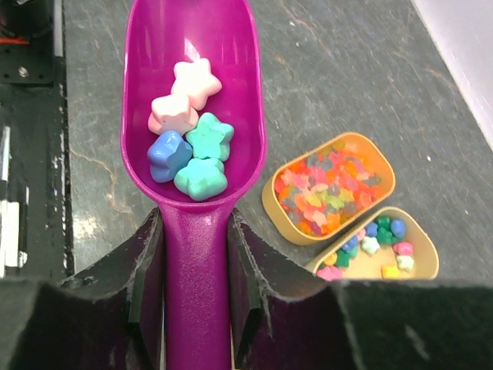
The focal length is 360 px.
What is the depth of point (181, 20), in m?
0.173
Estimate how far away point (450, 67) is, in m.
0.691
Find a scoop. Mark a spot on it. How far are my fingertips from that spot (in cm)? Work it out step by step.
Where the fingertips would meet: at (197, 214), depth ≈ 15.0 cm
Scoop: at (192, 24), depth ≈ 17.3 cm
Ahead = object depth - fingertip depth = 17.3 - 15.0 = 2.3 cm
Right of the fingertips ≈ -0.3 cm
Down from the fingertips ≈ -9.1 cm
Total distance = √(ahead² + right² + down²) = √(2.3² + (-0.3)² + (-9.1)²) = 9.4 cm
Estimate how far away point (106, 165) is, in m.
0.433
